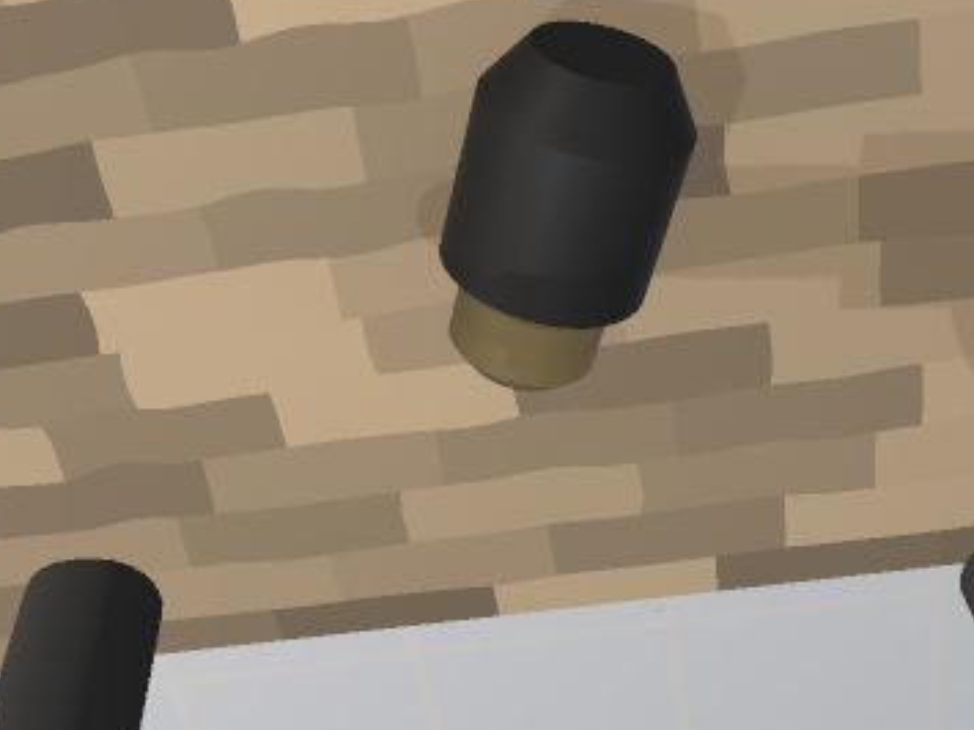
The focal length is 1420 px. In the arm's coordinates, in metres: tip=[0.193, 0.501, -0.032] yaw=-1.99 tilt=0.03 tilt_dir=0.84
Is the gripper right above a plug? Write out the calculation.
Plug: at (561, 198)
Where the gripper would land: (534, 317)
Offset right in the image ≈ 0.002 m
Offset up in the image ≈ 0.015 m
Image right, in the arm's axes = (cos(yaw), sin(yaw)) = (cos(-1.99), sin(-1.99)) = (-0.407, -0.913)
Image up, in the arm's axes = (-sin(yaw), cos(yaw)) = (0.913, -0.407)
Move = offset right × image right + offset up × image up = 0.002 × (-0.407, -0.913) + 0.015 × (0.913, -0.407) = (0.013, -0.008) m
Goal = tip + move = (0.193, 0.501) + (0.013, -0.008) = (0.206, 0.493) m
Length of the move = √(0.013² + (-0.008)²) = 0.015 m
Lined up (within 0.02 m)? 0.015 < 0.02, so yes
